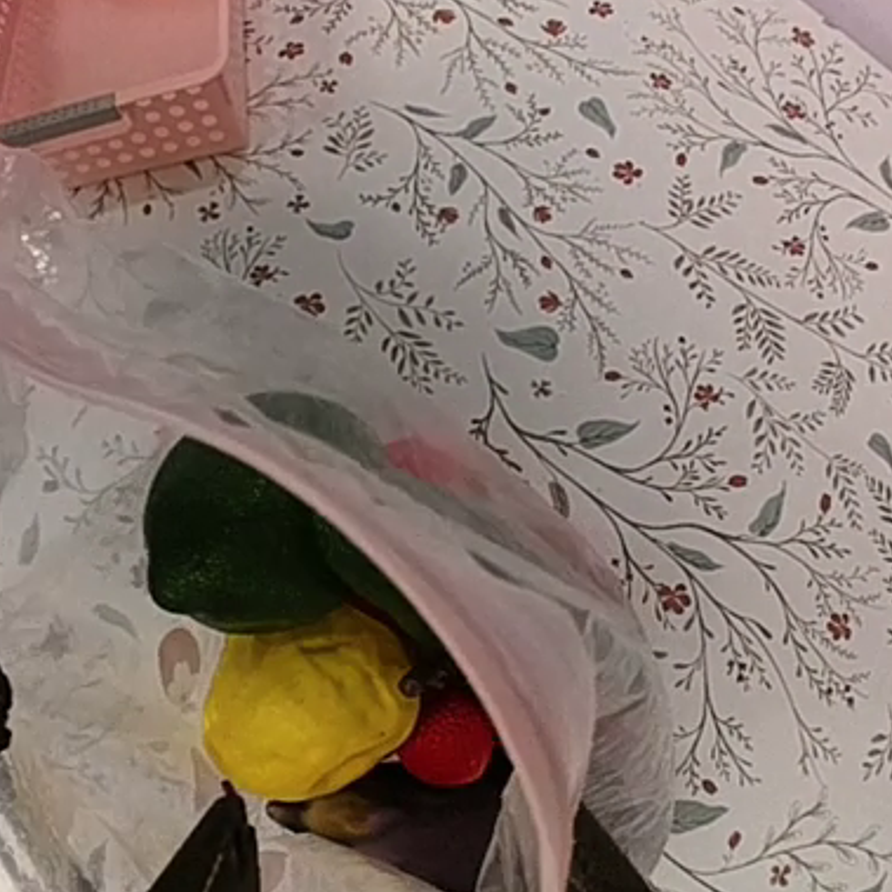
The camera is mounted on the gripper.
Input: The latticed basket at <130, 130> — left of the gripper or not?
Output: yes
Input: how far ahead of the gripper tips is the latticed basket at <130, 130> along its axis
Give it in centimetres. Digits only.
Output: 39.4
